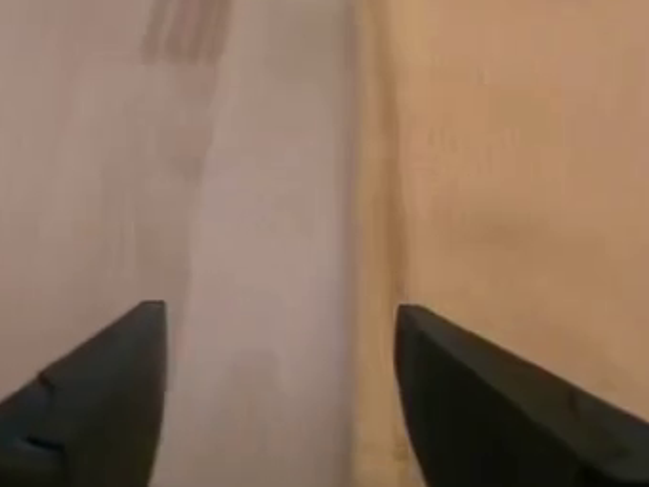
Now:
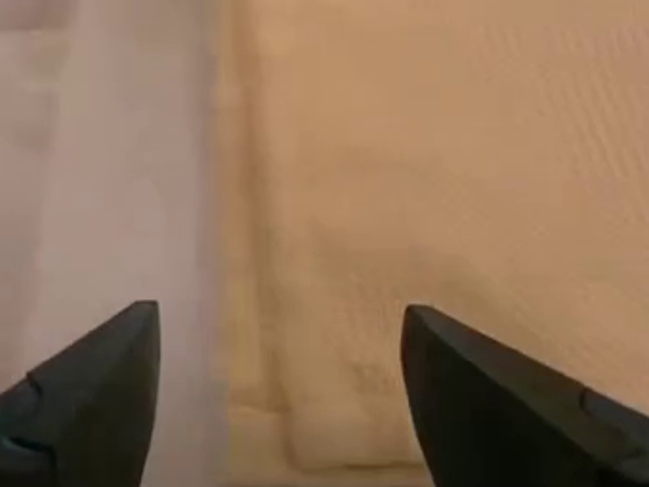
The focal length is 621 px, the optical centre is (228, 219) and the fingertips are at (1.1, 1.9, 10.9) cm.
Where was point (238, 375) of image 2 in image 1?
[370, 425]
